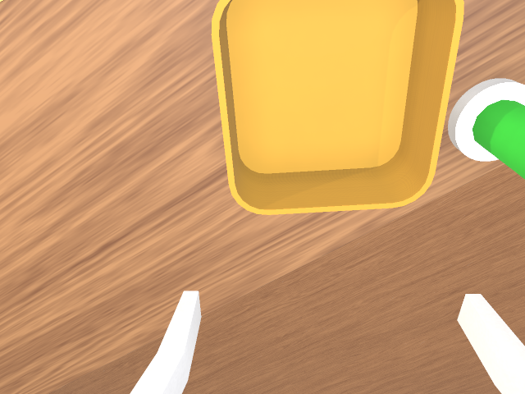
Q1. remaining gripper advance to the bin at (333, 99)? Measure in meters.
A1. 0.341

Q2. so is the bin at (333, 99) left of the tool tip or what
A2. no

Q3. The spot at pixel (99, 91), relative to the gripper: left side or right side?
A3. left

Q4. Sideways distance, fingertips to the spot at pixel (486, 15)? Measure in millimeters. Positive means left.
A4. -200

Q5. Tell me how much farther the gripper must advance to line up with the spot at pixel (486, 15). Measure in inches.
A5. 13.6

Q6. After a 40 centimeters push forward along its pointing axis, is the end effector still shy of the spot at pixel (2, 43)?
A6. no

